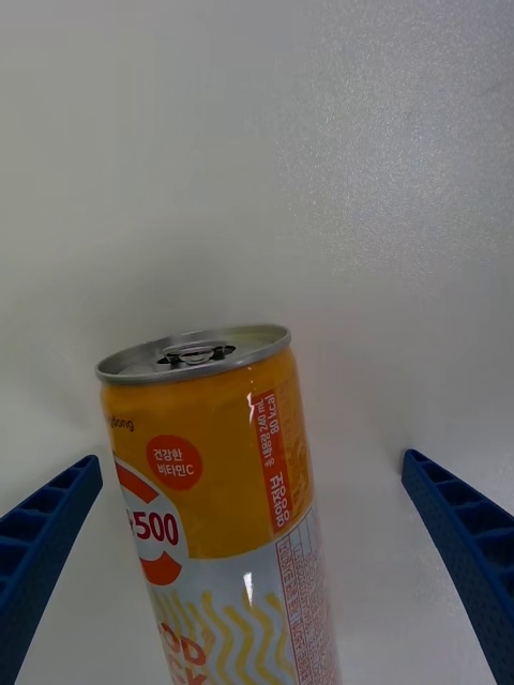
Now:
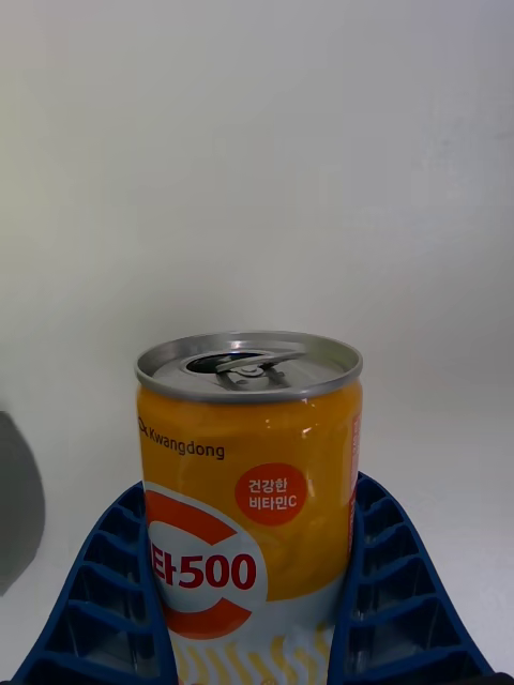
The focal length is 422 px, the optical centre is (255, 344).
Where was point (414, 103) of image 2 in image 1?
[361, 68]
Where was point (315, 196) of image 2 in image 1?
[241, 234]
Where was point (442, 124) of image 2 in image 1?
[410, 93]
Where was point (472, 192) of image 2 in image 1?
[474, 188]
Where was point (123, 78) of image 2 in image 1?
out of view
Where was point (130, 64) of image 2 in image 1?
out of view
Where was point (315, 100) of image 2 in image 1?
[211, 92]
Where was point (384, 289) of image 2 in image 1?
[369, 350]
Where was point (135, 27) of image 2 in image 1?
out of view
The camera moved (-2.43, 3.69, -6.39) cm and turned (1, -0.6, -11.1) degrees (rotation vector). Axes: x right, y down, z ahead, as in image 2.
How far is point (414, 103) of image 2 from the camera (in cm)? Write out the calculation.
Match in image 1: (361, 68)
Lens distortion: small
Without the rotation = (361, 68) rotated by (-1, 0.6, 11.1) degrees = (415, 103)
Shift in x = 415 - 414 = 1 px, too small to triangulate
Depth ≈ 18.0 cm
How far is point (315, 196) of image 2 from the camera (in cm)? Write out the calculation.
Match in image 1: (241, 234)
Lens distortion: small
Without the rotation = (241, 234) rotated by (-1, 0.6, 11.1) degrees = (266, 242)
Shift in x = 266 - 315 = -49 px
Pixels from centre = 266 - 255 = 11 px
Depth = (focal length · move right - pixels from centre · move ahead) / shift = (422 · (-2.43) - 11 · (-6.39)) / (-49) = (-1025.46 - (-70.29)) / (-49) = -955.17 / (-49) = 19.5 cm
